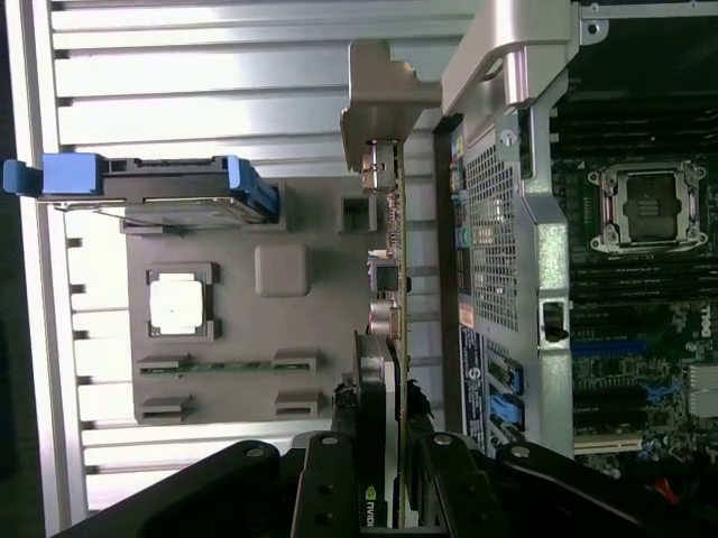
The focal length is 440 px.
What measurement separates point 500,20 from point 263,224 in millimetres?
207

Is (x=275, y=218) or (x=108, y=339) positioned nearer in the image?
(x=275, y=218)

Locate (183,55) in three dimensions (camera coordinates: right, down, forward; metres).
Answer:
(-0.150, -0.188, 0.376)

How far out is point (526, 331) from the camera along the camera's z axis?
233 mm

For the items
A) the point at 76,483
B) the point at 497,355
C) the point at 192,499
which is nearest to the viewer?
the point at 192,499

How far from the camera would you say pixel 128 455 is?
38.6cm

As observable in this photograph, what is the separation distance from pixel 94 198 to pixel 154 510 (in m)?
0.195

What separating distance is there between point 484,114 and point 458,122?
0.060 m

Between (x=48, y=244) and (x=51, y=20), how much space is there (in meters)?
0.192

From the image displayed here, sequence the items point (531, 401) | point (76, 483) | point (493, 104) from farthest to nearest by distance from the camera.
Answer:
point (76, 483) → point (493, 104) → point (531, 401)

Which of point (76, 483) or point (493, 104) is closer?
point (493, 104)

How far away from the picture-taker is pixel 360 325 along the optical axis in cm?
38.1

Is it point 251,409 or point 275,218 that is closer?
point 275,218

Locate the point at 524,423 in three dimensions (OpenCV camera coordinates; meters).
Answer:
(0.091, 0.082, 0.241)

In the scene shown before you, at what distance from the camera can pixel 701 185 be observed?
14.62 inches

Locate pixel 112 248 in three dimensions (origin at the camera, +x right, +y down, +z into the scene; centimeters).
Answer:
(-21.1, -2.2, 37.8)

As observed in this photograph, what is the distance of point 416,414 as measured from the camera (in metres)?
0.138

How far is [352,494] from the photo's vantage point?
83mm

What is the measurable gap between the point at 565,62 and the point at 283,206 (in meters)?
0.208

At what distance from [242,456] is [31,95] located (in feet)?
1.383

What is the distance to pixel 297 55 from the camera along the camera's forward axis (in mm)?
377

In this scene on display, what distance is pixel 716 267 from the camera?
0.372m

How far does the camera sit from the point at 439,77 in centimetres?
37.9
